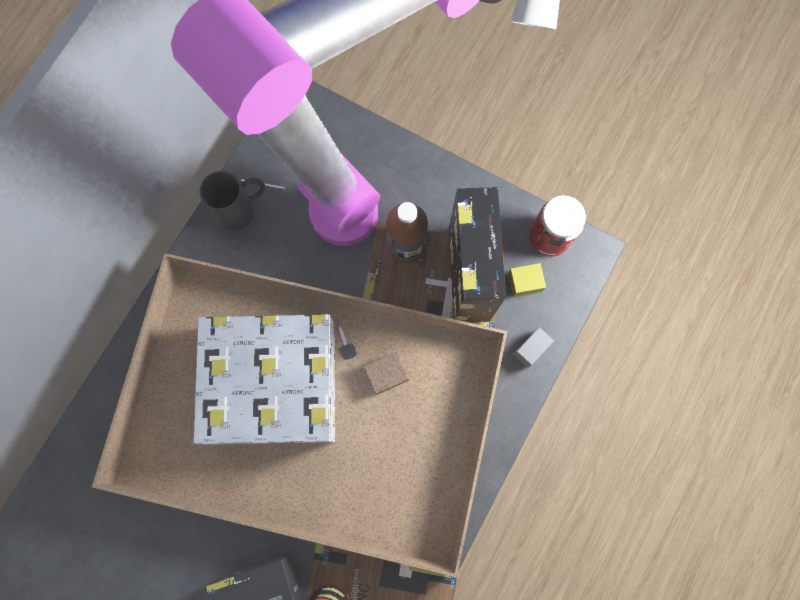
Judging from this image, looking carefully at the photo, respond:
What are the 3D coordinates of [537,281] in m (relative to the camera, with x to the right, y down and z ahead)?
(0.242, -0.033, 1.257)

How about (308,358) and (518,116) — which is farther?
(518,116)

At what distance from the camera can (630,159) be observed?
212.9 cm

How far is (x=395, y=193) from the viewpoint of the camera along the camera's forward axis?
52.33 inches

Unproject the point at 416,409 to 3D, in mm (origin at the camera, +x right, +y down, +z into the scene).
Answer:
(29, 190, 1243)

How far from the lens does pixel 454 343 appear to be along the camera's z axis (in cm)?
126.7

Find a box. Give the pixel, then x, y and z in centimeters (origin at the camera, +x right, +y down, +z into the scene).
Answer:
(386, 373), at (-2.3, 12.6, 122.5)

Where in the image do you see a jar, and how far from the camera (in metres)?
(557, 226), 1.185 metres

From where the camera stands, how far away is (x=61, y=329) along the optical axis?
3.987 ft

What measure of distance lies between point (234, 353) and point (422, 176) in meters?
0.48

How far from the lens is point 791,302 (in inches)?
80.24

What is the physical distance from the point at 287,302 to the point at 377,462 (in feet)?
1.06

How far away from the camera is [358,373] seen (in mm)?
1257

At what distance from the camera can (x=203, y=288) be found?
4.230 feet

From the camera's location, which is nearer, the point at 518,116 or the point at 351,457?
the point at 351,457

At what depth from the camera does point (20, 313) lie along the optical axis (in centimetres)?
108.3

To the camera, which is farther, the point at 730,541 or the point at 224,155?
the point at 730,541

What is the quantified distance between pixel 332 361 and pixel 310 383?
0.236 ft

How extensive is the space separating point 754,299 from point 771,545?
669mm
